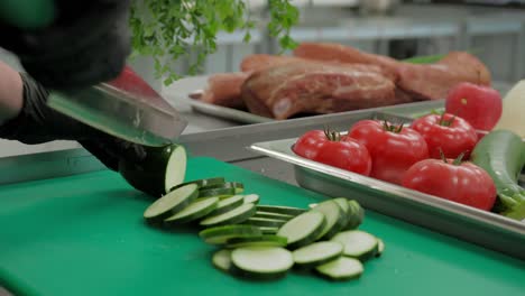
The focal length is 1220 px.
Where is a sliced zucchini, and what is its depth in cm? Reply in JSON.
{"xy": [156, 169], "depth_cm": 118.0}
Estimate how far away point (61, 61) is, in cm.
76.1
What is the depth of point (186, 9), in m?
1.361
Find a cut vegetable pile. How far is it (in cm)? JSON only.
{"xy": [269, 231], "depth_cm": 106.0}
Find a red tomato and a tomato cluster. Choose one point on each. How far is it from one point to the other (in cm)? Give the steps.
Red tomato: pixel (452, 182), depth ≈ 112.6 cm
Tomato cluster: pixel (407, 156), depth ≈ 121.9 cm
Difference in the image plane ≈ 3.8 cm
Depth difference = 121.9 - 112.6 = 9.3 cm
Total distance = sqrt(difference in the image plane^2 + depth difference^2) = sqrt(3.8^2 + 9.3^2) = 10.0 cm
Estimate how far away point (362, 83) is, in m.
1.517
